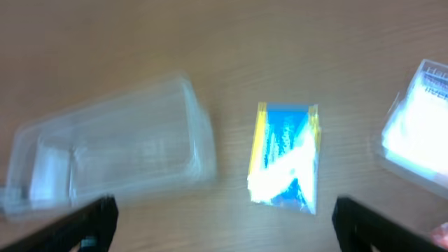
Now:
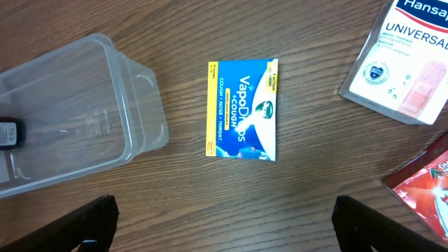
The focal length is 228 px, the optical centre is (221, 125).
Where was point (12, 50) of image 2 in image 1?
[103, 87]
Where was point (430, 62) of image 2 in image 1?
out of view
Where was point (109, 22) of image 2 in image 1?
[182, 75]
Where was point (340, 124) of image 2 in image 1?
[373, 177]
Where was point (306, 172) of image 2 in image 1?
hidden
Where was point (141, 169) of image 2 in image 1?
[184, 196]
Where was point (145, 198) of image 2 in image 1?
[182, 224]
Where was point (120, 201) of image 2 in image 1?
[158, 224]
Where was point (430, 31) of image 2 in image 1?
out of view
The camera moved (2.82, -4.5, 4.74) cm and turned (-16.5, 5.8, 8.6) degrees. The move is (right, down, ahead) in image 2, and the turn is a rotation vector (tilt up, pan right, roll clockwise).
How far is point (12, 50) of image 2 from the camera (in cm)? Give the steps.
In image 1: (103, 87)
Lens distortion: small
Without the rotation = (103, 87) rotated by (16.5, -5.8, -8.6) degrees = (49, 33)
Disparity in x = 49 - 12 = 37 px
Pixels from centre = 49 - 221 = -172 px
Depth = (focal length * move right - pixels from centre * move ahead) / disparity = (228 * 2.82 - (-172) * 4.74) / 37 = (642.96 - (-815.28)) / 37 = 1458.24 / 37 = 39.4 cm
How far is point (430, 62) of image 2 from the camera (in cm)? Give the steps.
In image 1: out of view, so can't triangulate
Depth ~ 20.3 cm
